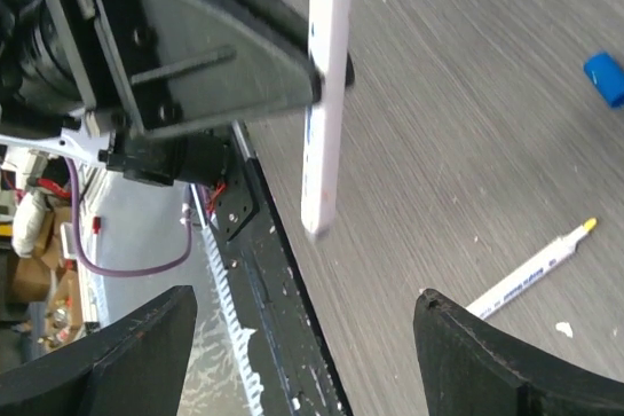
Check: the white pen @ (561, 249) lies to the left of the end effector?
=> no
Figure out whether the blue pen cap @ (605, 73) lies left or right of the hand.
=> right
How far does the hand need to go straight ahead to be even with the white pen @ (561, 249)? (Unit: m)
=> 0.10 m
